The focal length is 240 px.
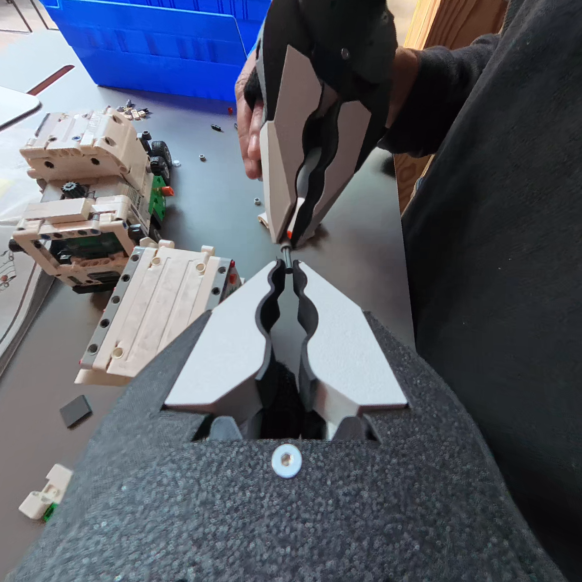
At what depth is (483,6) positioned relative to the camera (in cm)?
51.7

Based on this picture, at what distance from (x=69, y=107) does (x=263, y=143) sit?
18.28 inches

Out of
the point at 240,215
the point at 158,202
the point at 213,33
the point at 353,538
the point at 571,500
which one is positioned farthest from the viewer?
the point at 213,33

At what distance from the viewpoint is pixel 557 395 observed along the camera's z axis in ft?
0.38

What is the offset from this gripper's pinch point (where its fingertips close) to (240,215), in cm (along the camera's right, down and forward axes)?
(-5.9, -7.3, 13.2)

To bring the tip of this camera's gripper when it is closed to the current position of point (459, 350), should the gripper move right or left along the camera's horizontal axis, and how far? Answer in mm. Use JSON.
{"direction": "right", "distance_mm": 119}

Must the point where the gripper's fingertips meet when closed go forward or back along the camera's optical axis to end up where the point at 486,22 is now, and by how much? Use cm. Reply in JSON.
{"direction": "forward", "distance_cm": 38.5}

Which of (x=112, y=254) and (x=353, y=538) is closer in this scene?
(x=353, y=538)

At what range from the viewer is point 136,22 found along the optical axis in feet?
1.10

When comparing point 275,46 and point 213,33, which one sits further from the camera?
point 213,33

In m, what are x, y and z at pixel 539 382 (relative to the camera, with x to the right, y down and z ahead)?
(0.126, 0.047, 0.124)

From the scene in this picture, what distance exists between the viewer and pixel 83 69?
0.45m

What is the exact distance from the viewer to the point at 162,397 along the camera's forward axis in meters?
0.07

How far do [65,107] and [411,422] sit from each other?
0.60 meters

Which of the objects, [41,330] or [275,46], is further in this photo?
[41,330]

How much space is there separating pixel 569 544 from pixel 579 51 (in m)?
0.25

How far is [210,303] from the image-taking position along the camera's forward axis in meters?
0.16

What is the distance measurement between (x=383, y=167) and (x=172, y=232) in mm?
288

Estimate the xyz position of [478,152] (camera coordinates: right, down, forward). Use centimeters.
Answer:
(14.2, -10.5, 18.5)

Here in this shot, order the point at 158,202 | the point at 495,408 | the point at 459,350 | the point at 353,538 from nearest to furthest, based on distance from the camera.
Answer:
the point at 353,538, the point at 495,408, the point at 459,350, the point at 158,202

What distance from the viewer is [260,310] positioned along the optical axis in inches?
3.82

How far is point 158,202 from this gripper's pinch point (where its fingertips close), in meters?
0.19

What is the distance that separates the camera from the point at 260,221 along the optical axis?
278 mm

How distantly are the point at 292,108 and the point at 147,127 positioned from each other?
34.9cm

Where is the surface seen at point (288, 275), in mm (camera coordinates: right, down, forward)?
(-3, -15, 243)

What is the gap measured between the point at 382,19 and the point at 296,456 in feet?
0.77

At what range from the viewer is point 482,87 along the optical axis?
19.0 centimetres
